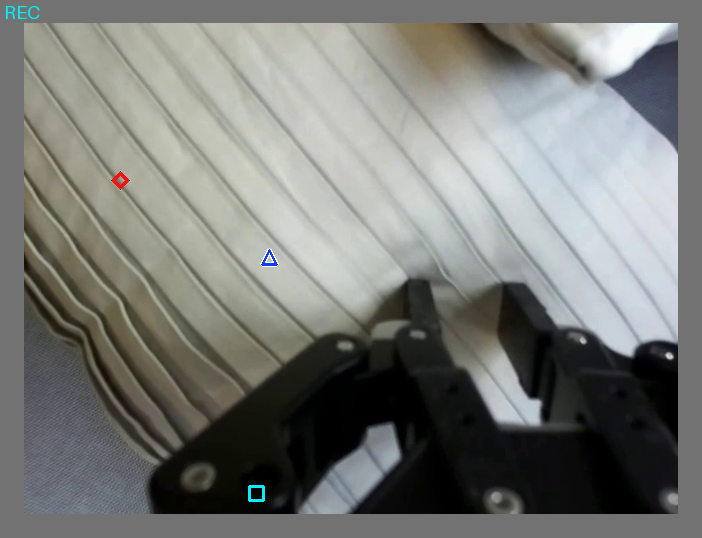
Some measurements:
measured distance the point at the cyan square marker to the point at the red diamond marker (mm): 130
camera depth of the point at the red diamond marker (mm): 175
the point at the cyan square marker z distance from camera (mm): 85
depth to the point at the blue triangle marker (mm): 166
